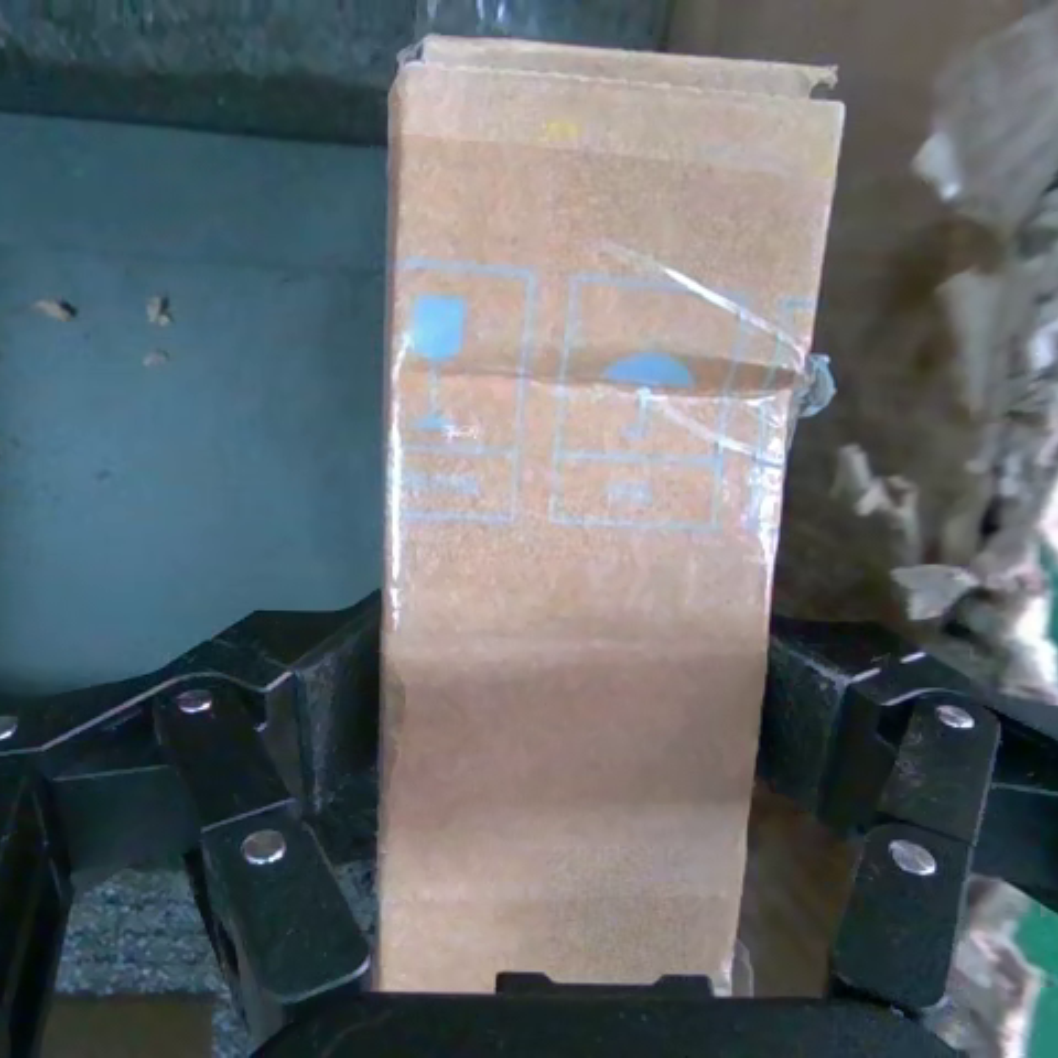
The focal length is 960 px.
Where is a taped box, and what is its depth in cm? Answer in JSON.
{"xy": [613, 177], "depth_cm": 11.2}
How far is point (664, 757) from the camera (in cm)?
13.0
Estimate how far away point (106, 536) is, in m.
0.35
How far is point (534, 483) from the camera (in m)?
0.12
